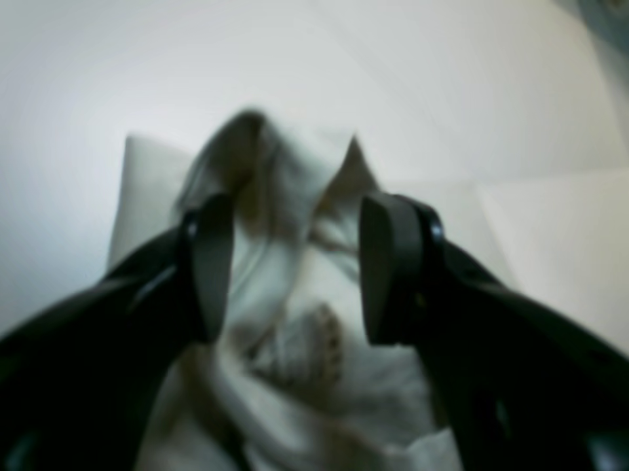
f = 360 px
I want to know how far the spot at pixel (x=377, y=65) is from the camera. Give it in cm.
29.3 cm.
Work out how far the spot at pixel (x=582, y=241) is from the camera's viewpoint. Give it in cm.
33.9 cm.
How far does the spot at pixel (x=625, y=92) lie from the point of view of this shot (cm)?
52.6 cm.
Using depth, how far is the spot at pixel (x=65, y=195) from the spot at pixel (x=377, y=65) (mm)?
245 mm.
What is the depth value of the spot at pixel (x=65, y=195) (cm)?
15.9 cm.
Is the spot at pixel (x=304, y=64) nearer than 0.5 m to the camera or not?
Yes.
